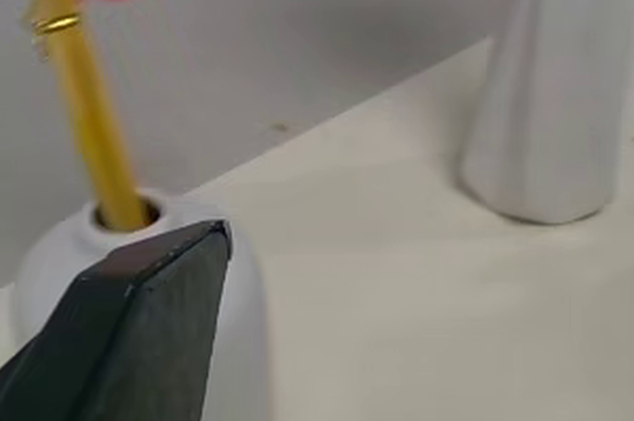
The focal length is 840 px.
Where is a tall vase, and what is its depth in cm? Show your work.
Pixel: (542, 146)
Endpoints: (493, 47), (631, 63)
Apparent span = sqrt((631 - 493)^2 + (63 - 47)^2) = 139 px
Physical span: about 5.9 cm
Distance = focal length * physical span / apparent span = 840 * 5.9 / 139 = 35.7 cm
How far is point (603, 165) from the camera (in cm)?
37.3
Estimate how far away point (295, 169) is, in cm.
41.2
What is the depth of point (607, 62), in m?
0.34
